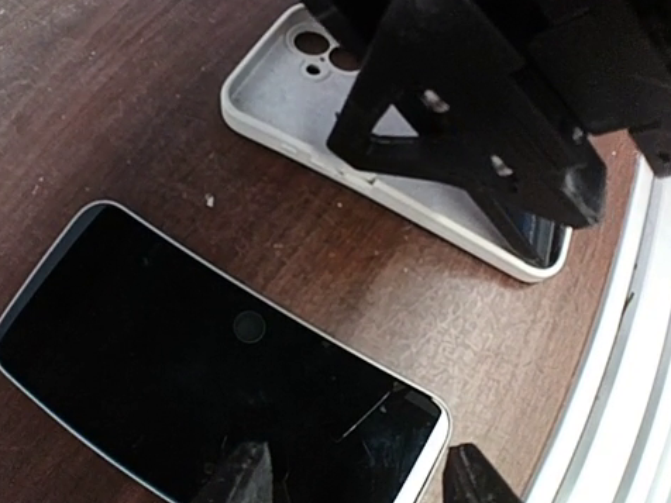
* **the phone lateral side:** left
